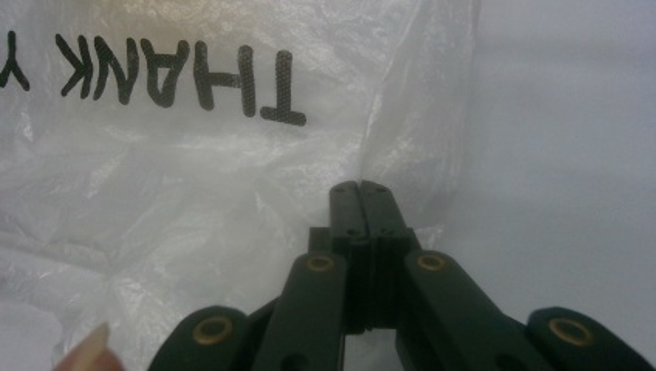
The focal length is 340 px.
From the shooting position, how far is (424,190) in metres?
0.114

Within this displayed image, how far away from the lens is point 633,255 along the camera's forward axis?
0.342 feet

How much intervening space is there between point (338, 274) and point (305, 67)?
0.108 m

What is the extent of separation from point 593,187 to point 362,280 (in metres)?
0.090

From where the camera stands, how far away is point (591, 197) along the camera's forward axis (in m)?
0.111

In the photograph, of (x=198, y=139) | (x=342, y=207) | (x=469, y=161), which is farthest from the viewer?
(x=198, y=139)

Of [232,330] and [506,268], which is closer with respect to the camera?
[232,330]

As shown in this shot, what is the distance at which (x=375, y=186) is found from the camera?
0.358 feet

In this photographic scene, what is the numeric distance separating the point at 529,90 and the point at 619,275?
6.9 centimetres

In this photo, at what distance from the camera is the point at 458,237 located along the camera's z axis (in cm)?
11.6

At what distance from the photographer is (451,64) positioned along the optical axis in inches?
4.83

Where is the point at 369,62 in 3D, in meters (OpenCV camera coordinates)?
(0.017, -0.051, 0.138)

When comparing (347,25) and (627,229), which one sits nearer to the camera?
(627,229)

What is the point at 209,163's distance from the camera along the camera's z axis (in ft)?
0.527

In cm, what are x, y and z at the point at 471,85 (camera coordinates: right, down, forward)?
(5.2, -3.6, 12.1)

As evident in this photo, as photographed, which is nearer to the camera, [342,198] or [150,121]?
[342,198]

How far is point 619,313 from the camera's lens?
10.1 centimetres

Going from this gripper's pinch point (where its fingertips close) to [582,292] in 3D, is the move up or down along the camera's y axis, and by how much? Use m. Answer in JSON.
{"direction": "down", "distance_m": 0.027}

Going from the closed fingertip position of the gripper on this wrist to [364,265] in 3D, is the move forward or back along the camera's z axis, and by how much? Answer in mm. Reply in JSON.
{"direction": "back", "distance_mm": 33}

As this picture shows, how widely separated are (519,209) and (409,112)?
51mm

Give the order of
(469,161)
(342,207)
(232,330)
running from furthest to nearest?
(469,161) → (342,207) → (232,330)

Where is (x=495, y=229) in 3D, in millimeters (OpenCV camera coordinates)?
(58, 15, 115)

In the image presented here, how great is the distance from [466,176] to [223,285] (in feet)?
0.330

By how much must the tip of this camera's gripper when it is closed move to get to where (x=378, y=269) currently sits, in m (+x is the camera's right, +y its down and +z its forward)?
(0.003, 0.013, -0.033)

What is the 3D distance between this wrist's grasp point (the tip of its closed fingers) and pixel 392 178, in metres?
0.020

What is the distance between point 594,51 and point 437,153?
7.5 cm

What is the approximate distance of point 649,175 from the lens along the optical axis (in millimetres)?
109
